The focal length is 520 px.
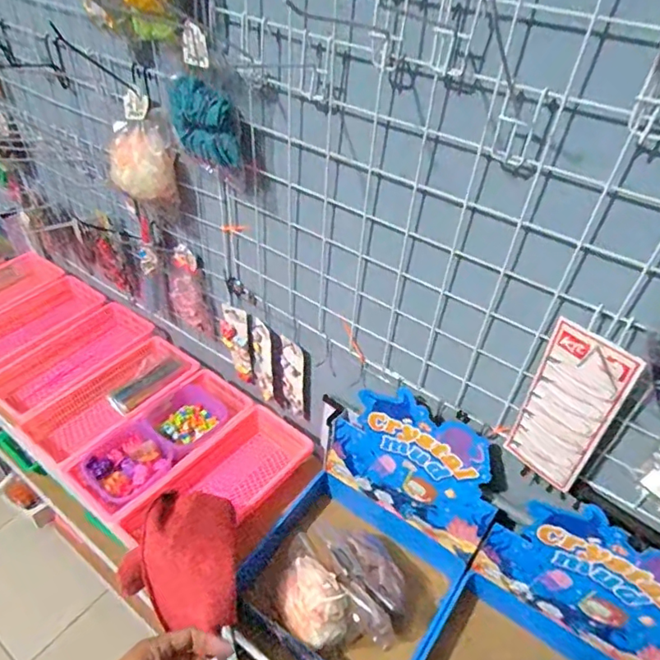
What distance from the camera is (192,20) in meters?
0.594

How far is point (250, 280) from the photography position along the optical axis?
0.815m

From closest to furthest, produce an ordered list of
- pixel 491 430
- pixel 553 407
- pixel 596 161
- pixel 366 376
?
1. pixel 596 161
2. pixel 553 407
3. pixel 491 430
4. pixel 366 376

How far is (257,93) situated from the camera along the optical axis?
1.989 ft

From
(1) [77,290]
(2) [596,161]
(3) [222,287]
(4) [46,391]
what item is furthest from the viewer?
(1) [77,290]

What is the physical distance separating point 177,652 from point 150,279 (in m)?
0.681

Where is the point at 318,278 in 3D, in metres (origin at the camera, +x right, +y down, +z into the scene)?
(-0.016, -0.071, 0.722)

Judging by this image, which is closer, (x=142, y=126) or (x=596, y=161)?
(x=596, y=161)

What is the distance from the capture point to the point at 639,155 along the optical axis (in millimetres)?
422

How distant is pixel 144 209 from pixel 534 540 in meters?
0.756

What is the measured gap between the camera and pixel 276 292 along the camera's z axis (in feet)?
2.610

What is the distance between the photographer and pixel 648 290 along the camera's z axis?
0.472 metres

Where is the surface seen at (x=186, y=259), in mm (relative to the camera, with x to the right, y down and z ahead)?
(-237, -117, 862)

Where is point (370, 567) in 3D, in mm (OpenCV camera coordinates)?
(53, 313, 685)

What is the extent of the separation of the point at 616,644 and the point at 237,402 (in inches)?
25.20

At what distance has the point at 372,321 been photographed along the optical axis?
2.294 ft

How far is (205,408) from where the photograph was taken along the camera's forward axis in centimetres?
92.5

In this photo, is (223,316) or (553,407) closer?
(553,407)

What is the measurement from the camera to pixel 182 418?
0.913 m

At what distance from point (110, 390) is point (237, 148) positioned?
21.30 inches

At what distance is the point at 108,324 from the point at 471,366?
30.02 inches

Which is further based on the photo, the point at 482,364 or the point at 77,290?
the point at 77,290

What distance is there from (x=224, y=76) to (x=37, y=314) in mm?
756
